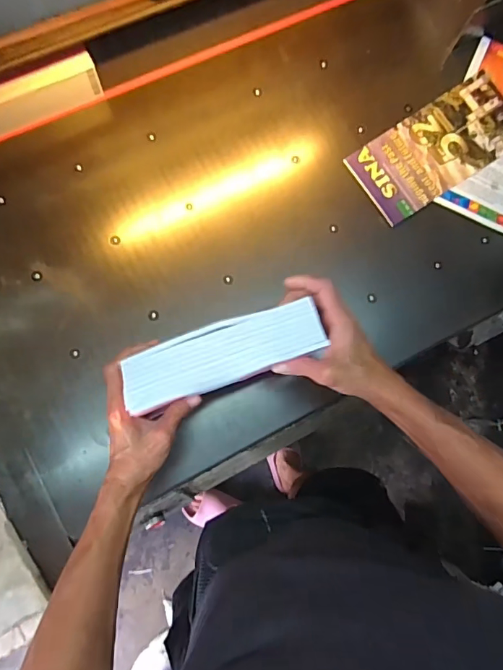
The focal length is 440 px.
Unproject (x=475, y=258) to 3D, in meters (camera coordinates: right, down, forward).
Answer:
(0.334, -0.114, 0.652)

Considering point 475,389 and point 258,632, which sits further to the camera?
point 475,389

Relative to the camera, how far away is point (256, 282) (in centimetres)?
63.2

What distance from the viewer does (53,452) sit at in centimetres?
57.8

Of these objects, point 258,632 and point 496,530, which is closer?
point 258,632

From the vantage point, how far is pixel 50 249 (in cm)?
61.7

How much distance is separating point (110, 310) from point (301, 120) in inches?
15.88

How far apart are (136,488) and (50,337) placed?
260mm

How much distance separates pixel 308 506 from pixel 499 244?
47.3 cm

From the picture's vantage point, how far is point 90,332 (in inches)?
23.86

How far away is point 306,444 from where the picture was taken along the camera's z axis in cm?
152.8

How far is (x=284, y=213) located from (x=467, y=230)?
0.913ft

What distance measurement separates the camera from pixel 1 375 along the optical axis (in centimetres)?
58.3

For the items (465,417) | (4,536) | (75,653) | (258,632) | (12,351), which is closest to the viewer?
(258,632)

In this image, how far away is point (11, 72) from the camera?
59.0cm

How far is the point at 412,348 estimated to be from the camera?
0.64 meters

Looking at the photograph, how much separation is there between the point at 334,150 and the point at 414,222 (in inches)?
6.36

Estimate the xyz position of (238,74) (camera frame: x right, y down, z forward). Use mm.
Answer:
(-19, -394, 684)

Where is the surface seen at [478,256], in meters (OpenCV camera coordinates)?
(0.337, -0.116, 0.652)

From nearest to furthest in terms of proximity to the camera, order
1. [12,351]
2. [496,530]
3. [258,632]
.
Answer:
[258,632] → [496,530] → [12,351]

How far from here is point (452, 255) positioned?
65.3cm

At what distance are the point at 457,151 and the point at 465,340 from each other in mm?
293

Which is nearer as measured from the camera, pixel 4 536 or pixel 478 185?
pixel 4 536
